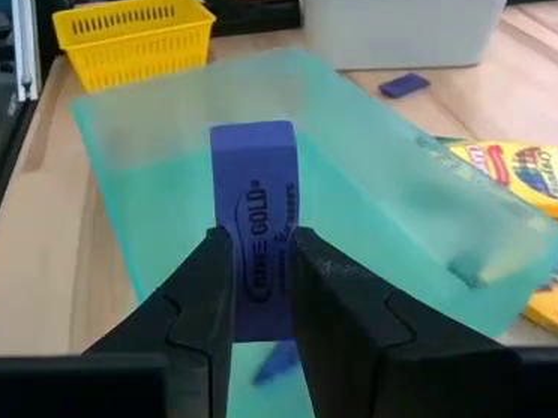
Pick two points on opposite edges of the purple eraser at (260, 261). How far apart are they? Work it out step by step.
Actual size ≈ 4.7 cm
Endpoints: (252, 124), (266, 341)
Size in the image = √((266 − 252)² + (341 − 124)²) = 217 px
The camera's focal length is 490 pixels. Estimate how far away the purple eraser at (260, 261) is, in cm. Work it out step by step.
Depth = focal length × actual size ÷ size in the image = 490 × 4.7 ÷ 217 = 10.6 cm
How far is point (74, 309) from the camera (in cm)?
28.2
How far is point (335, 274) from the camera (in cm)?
8.1
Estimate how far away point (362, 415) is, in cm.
6.7
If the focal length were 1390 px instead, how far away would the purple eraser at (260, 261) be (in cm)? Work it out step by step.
Depth = focal length × actual size ÷ size in the image = 1390 × 4.7 ÷ 217 = 30.1 cm
